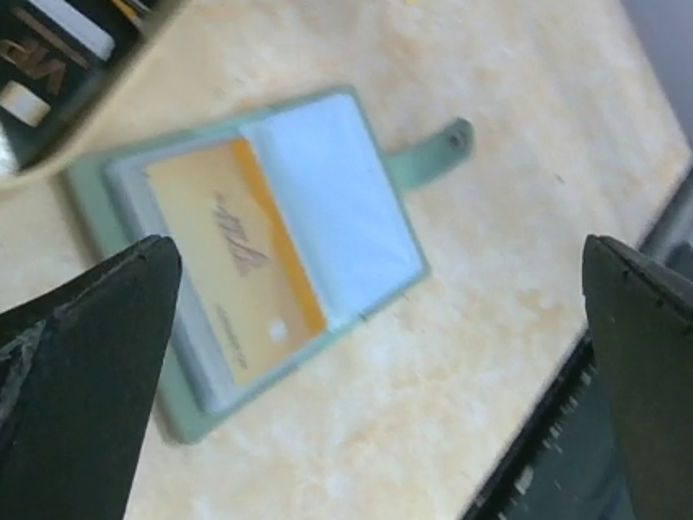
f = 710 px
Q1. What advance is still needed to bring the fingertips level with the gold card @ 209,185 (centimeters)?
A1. 8.5 cm

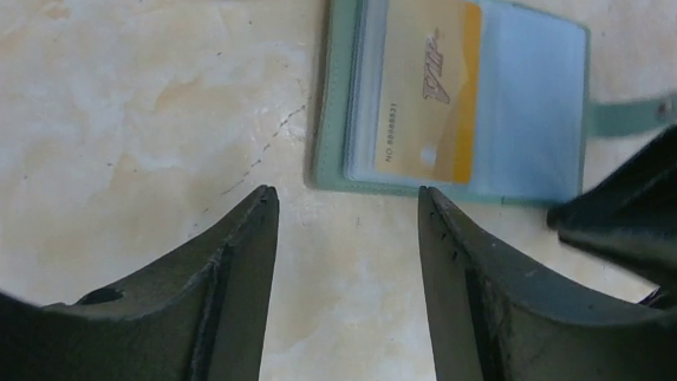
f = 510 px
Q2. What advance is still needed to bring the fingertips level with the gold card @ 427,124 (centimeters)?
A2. 6.6 cm

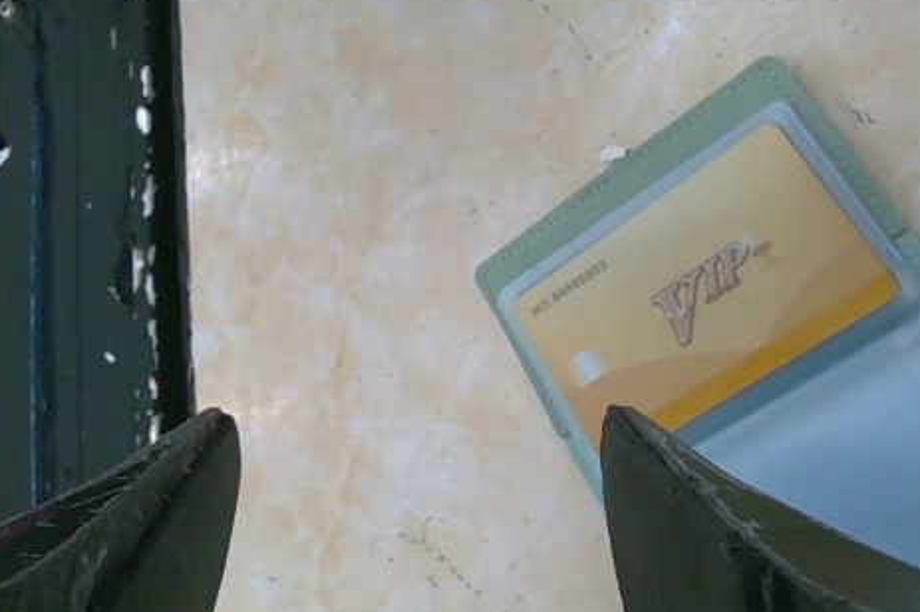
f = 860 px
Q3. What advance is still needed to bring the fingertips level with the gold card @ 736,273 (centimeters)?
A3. 6.8 cm

